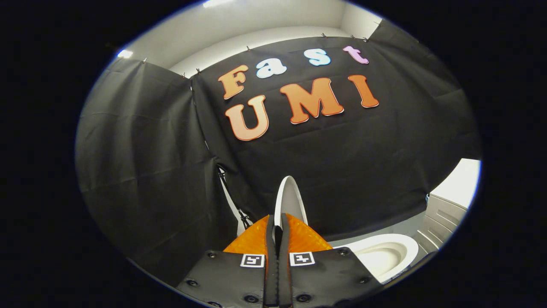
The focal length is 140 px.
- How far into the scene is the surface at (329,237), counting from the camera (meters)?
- 1.055 m
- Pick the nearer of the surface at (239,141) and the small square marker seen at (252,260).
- the small square marker seen at (252,260)
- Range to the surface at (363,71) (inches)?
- 29.1 in
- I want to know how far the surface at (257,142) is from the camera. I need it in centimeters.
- 99.9 cm
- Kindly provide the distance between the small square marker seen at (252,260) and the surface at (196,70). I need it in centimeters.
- 162.0 cm
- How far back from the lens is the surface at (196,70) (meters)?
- 0.946 m
